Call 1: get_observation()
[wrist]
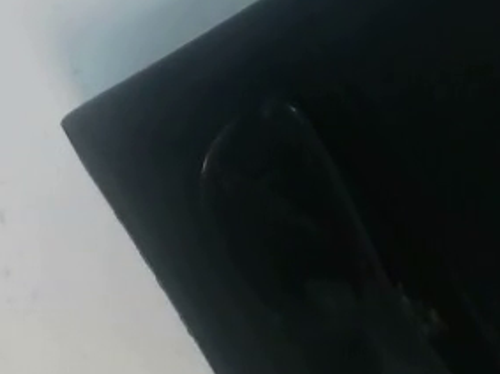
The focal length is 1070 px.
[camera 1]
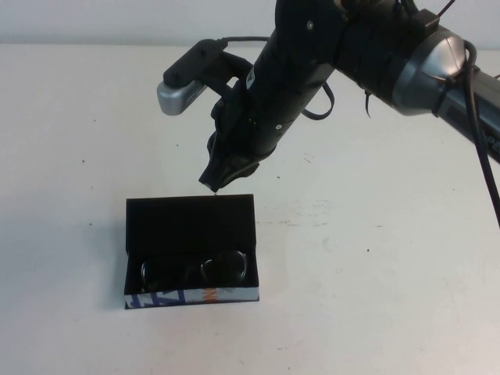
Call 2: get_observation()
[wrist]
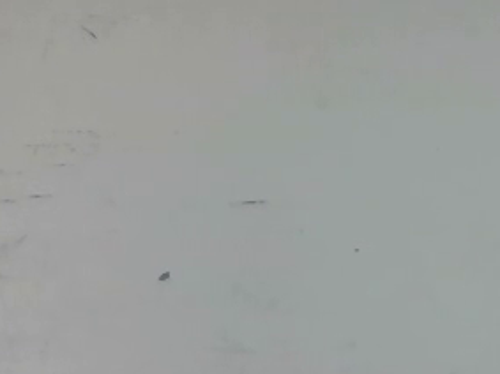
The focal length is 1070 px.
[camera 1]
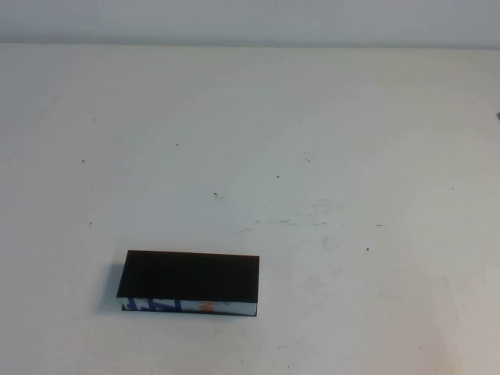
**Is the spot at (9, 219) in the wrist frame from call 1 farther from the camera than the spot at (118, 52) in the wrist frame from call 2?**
no

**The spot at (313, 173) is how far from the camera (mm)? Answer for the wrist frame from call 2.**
430 mm

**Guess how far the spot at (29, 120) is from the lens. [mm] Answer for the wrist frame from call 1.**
350 mm

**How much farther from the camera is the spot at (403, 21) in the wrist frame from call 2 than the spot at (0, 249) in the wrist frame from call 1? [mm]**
180 mm

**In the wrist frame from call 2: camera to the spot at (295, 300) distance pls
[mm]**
364 mm

